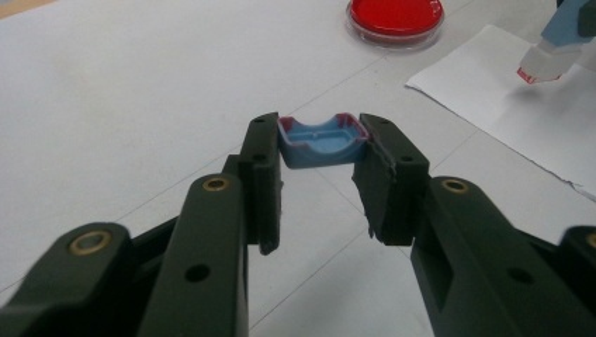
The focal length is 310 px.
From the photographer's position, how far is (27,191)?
17.9 cm

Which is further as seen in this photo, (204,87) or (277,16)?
(277,16)

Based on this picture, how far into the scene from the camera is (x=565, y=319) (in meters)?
0.046

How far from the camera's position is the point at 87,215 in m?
0.168

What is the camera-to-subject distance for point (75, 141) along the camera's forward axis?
20.1 cm

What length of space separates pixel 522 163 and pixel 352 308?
0.435 feet

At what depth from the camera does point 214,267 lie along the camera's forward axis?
54 millimetres

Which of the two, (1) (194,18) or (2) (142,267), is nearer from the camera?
(2) (142,267)

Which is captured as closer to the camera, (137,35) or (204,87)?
(204,87)

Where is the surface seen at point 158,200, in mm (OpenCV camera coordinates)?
(-79, 18, 173)

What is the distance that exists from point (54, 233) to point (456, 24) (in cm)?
32.6

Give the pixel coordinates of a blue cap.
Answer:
(321,141)

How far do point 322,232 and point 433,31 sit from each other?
0.624 ft

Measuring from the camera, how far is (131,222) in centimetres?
16.5

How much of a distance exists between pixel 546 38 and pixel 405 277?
159mm

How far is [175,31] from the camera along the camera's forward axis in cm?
27.3

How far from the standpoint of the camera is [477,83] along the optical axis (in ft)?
0.712

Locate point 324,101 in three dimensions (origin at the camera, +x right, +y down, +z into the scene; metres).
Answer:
(0.019, -0.046, 0.214)
